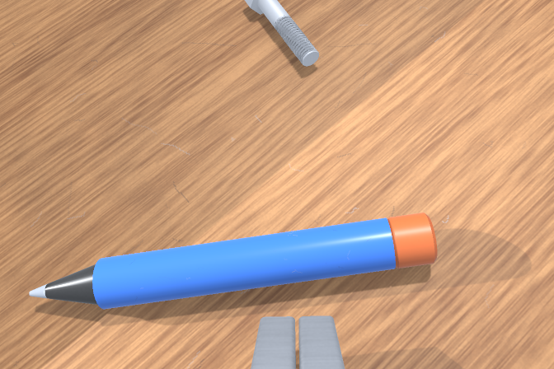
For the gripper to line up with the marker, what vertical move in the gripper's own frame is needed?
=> 1.5 cm up
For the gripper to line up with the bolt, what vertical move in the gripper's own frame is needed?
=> 7.1 cm up
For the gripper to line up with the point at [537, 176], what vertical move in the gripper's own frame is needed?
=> 2.8 cm up
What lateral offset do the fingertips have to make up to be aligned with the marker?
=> 1.4 cm to the left
